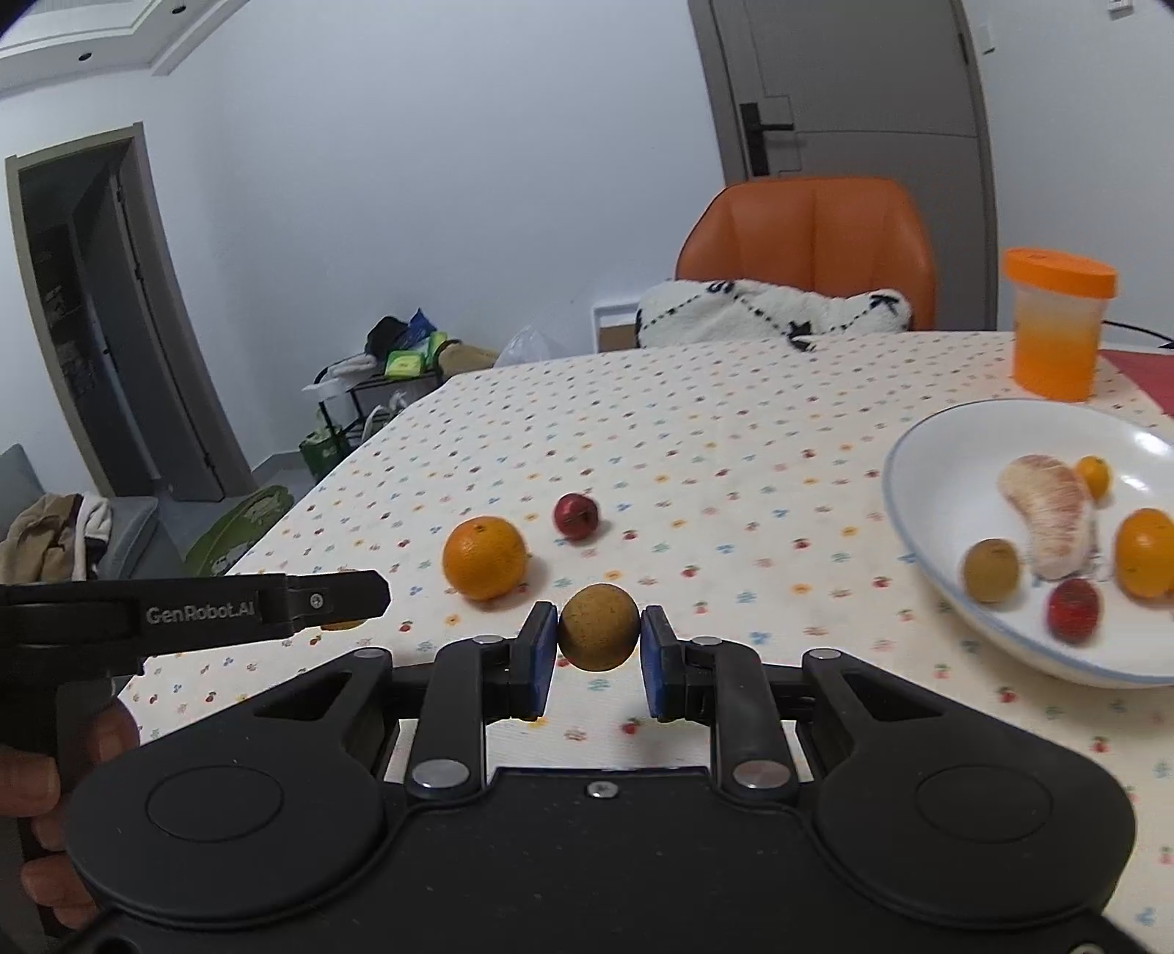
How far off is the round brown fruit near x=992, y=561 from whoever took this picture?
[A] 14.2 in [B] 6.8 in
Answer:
B
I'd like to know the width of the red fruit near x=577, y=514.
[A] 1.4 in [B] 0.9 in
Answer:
B
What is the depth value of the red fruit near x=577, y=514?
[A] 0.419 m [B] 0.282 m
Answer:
B
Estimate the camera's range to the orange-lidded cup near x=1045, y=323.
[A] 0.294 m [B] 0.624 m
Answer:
A
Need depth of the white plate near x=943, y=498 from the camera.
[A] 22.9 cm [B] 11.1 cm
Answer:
A
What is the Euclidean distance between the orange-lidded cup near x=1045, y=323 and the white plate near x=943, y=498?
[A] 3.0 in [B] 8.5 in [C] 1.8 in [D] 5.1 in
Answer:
B
